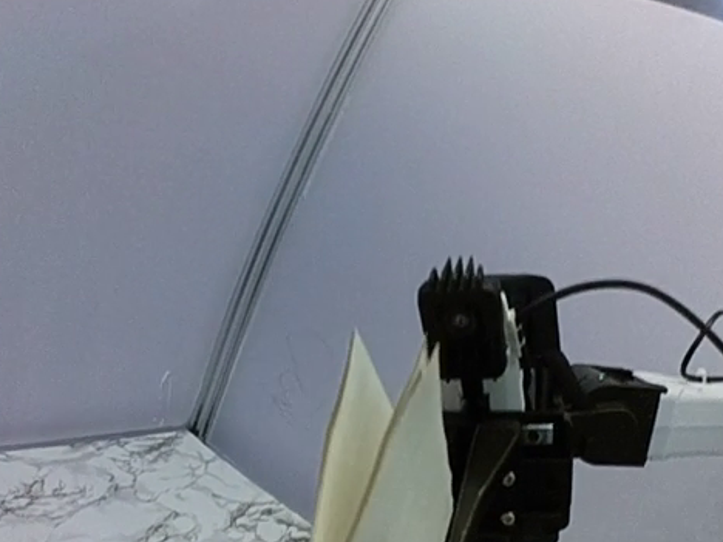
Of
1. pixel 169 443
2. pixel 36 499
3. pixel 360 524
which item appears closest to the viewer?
pixel 360 524

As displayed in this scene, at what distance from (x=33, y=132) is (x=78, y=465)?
1.374ft

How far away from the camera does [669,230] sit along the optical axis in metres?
0.59

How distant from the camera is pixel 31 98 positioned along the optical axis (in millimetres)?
477

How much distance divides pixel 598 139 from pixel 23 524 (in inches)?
33.68

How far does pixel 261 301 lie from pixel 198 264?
143 millimetres

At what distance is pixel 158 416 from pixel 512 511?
2.400 feet

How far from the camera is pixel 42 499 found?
491 mm

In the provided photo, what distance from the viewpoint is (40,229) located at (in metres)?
0.55

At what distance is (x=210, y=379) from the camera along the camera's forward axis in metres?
0.89

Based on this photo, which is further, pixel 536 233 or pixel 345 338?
pixel 345 338

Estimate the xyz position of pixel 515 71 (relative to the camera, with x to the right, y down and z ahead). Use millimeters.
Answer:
(227, -306, 731)

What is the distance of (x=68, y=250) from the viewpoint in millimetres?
587

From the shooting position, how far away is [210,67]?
0.67m

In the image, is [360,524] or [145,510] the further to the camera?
[145,510]

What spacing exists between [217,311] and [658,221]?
0.69 m

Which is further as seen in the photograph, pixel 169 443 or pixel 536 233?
pixel 169 443

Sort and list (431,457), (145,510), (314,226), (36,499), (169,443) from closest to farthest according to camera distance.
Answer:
1. (431,457)
2. (36,499)
3. (145,510)
4. (169,443)
5. (314,226)

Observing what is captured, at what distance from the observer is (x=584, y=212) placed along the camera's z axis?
0.65 metres

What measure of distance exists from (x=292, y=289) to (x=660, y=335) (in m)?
0.57

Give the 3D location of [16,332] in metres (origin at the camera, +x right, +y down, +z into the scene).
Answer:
(-0.430, 0.068, 0.551)

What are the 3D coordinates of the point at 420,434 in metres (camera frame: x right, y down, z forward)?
(0.014, 0.038, 0.117)

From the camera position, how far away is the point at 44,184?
0.53 m
